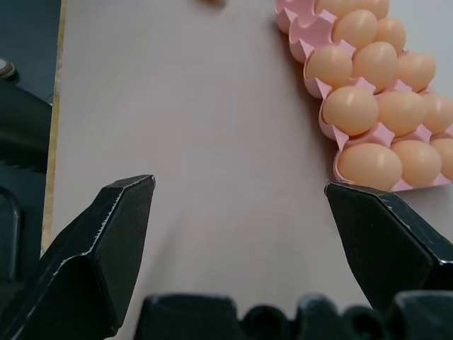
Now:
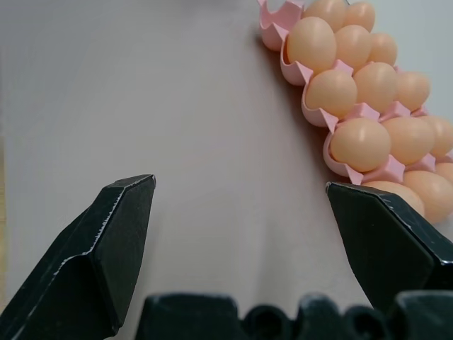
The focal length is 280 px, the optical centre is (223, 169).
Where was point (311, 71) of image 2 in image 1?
[312, 48]
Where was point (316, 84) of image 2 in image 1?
[314, 58]
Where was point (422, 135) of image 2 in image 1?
[414, 106]
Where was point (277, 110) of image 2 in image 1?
[283, 85]
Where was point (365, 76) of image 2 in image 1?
[366, 54]
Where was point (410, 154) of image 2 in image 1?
[402, 124]
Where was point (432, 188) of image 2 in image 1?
[418, 154]
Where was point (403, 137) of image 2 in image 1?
[395, 107]
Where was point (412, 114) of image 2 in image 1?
[417, 95]
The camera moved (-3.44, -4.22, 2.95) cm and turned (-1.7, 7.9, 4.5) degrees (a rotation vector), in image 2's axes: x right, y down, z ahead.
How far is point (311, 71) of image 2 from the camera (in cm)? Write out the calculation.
Same point in image 1: (312, 48)
Lens distortion: small
Without the rotation = (312, 48) rotated by (1.7, -7.9, -4.5) degrees = (262, 37)
Disparity in x = 262 - 311 = -49 px
Pixels from centre = 262 - 223 = 39 px
Depth = (focal length · move right - pixels from centre · move ahead) / disparity = (280 · (-3.44) - 39 · 2.95) / (-49) = (-963.2 - 115.05) / (-49) = -1078.25 / (-49) = 22.0 cm
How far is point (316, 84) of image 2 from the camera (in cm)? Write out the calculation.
Same point in image 1: (314, 58)
Lens distortion: small
Without the rotation = (314, 58) rotated by (1.7, -7.9, -4.5) degrees = (265, 47)
Disparity in x = 265 - 316 = -51 px
Pixels from centre = 265 - 223 = 42 px
Depth = (focal length · move right - pixels from centre · move ahead) / disparity = (280 · (-3.44) - 42 · 2.95) / (-51) = (-963.2 - 123.9) / (-51) = -1087.1 / (-51) = 21.3 cm
